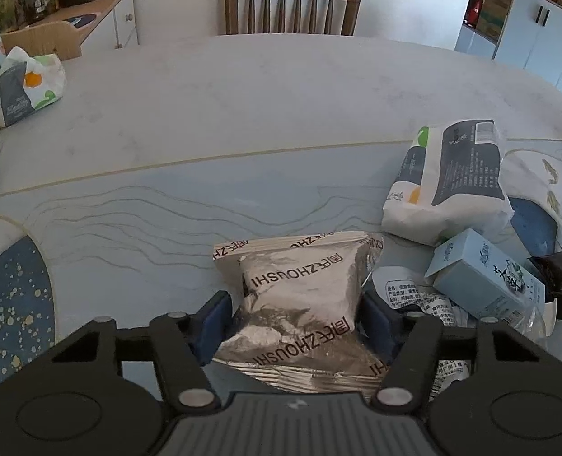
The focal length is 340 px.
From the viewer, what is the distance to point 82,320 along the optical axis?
173 millimetres

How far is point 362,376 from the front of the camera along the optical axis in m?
0.122

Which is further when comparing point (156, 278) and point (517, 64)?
point (517, 64)

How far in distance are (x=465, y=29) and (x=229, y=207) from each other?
3.228 metres

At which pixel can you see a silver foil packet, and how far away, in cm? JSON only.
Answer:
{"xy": [300, 291], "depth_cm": 13.4}

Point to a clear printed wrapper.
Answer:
[417,296]

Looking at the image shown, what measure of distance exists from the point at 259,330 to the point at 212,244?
0.100 metres

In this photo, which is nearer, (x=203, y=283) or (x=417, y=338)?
(x=417, y=338)

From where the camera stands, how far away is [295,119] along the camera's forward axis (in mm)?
319

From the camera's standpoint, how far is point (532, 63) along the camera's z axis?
5.797ft

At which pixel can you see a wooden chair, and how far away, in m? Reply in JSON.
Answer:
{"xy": [293, 5], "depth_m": 0.978}

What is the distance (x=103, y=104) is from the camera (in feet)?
1.069

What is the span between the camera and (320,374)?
0.124m

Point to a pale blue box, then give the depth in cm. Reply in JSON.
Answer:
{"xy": [485, 278], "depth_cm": 16.2}

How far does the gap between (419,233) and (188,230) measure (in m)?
0.158

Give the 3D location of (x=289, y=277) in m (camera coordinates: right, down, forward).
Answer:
(0.003, 0.021, 0.140)

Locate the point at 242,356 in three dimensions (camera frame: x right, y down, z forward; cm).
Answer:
(-1.6, 5.1, 12.6)

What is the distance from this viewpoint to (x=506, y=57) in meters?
2.000

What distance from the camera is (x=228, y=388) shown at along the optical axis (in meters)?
0.155

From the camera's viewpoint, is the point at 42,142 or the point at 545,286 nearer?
the point at 545,286

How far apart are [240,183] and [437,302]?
163mm
